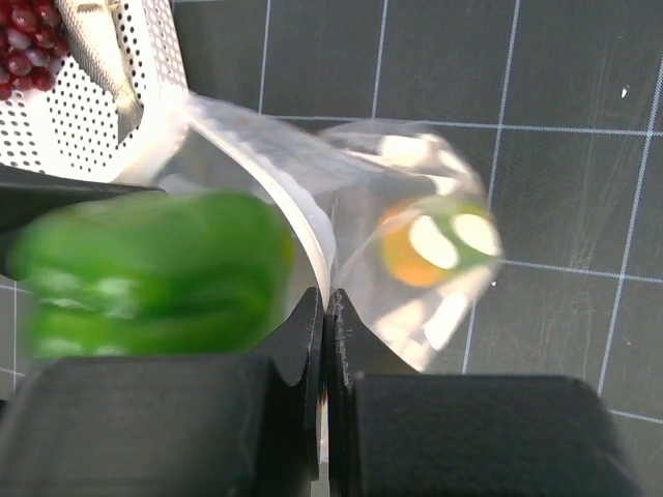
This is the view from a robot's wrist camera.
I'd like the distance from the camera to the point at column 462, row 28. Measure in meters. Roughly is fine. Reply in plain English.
Depth: 0.32 m.
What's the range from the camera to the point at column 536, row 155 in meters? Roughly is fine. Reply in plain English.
It's 0.32 m away.
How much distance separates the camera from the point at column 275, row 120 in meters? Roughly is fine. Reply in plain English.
Depth: 0.38 m.
